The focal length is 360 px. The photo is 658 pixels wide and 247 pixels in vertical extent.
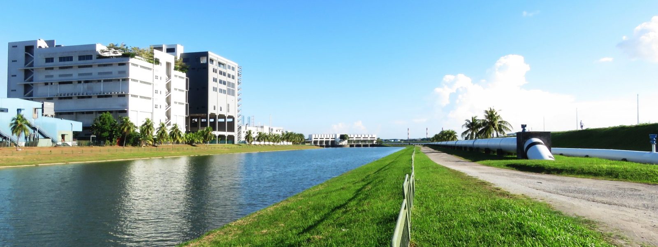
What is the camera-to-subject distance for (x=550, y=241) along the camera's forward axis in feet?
23.3

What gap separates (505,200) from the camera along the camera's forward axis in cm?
1149

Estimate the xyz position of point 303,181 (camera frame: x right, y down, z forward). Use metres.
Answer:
(-2.36, 5.39, 33.53)

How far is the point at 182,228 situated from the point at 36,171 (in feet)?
125

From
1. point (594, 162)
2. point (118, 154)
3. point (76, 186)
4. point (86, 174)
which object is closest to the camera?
point (594, 162)

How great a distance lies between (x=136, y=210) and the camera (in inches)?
772

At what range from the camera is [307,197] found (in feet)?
65.9

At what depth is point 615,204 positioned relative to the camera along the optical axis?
11.7 meters

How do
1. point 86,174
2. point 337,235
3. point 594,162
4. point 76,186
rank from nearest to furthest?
point 337,235, point 594,162, point 76,186, point 86,174

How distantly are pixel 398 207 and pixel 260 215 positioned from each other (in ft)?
22.9

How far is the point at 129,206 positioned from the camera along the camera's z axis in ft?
69.2

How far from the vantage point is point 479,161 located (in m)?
35.8

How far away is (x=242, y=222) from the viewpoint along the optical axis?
591 inches

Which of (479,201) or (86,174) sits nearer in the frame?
(479,201)

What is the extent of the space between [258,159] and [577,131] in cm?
6146

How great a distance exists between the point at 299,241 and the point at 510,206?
611 centimetres

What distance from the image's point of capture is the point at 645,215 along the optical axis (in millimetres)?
9969

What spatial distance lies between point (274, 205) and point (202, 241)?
6853mm

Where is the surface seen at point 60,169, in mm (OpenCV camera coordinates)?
(-33423, 5754, 44719)

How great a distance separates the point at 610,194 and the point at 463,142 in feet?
202

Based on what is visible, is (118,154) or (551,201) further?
(118,154)

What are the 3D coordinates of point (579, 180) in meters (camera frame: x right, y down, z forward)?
(13.18, 2.98, 18.94)

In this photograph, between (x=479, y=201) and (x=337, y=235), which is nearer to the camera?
(x=337, y=235)
